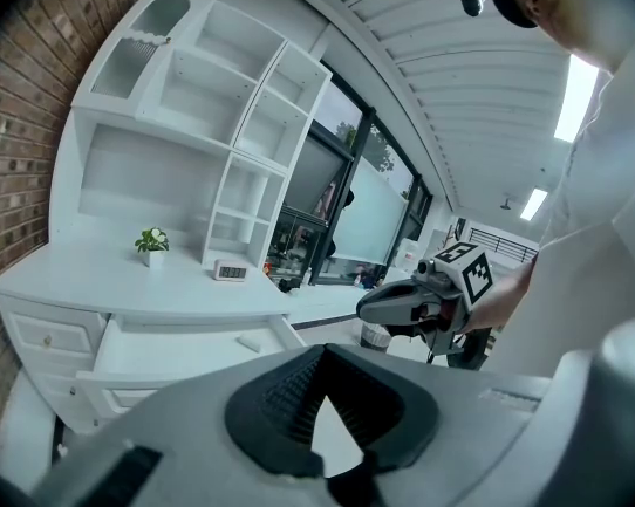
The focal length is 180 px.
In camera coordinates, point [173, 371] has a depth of 0.328 meters.
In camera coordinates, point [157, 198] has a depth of 0.719 meters.
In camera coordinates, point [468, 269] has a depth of 0.181 meters.
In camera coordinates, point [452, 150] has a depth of 2.135 meters.
